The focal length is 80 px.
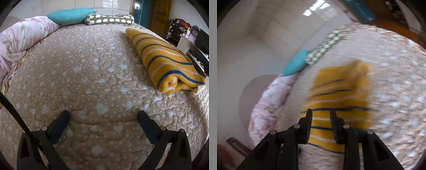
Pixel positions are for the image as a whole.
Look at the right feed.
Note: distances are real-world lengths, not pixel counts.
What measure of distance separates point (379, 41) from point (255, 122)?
0.999 meters

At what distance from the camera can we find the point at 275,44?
1830 millimetres

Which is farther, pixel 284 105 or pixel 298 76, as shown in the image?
pixel 298 76

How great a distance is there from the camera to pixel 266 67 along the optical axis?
65.05 inches

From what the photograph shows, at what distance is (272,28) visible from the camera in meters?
1.445

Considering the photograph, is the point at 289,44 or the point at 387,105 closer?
the point at 387,105

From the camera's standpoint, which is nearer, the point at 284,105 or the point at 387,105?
the point at 387,105

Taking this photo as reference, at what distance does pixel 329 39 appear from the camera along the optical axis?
565mm

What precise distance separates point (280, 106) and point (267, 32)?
2311mm

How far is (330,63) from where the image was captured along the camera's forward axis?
1.359ft

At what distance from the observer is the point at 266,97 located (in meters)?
0.629

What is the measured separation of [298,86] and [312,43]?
165.6 cm

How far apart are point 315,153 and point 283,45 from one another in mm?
2467

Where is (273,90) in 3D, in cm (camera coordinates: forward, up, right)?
(68.9, -0.6, -45.6)

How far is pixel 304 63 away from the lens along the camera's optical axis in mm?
804

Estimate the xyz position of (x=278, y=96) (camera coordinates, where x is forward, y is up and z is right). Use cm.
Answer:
(70.3, -6.0, -39.9)

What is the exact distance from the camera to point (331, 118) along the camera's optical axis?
94 mm
